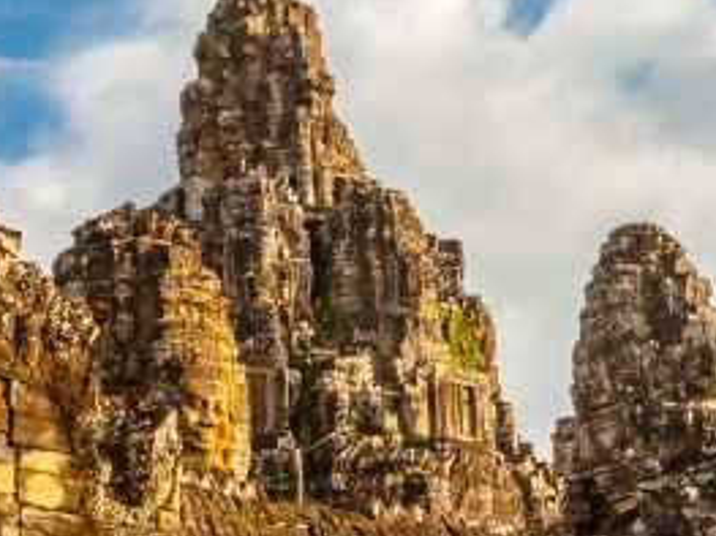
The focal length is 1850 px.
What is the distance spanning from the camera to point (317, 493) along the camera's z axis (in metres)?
34.7

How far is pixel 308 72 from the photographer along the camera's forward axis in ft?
147

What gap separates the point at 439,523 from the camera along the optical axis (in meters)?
17.0

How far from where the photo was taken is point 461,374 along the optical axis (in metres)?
40.4

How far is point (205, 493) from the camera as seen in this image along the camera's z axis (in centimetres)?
1599

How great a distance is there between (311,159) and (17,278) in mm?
30918

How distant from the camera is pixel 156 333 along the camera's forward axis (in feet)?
94.6

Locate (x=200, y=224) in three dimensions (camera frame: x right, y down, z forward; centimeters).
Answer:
(-332, -89, 4040)

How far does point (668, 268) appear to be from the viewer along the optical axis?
33723mm

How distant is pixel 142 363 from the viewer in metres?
28.3

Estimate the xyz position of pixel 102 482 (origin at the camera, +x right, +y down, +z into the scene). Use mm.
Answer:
(-1673, 1437, 12366)

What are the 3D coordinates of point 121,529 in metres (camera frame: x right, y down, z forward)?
(-1.61, 1.81, 12.80)

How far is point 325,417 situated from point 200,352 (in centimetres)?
815

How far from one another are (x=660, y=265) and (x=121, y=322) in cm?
1031

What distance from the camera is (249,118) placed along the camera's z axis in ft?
145
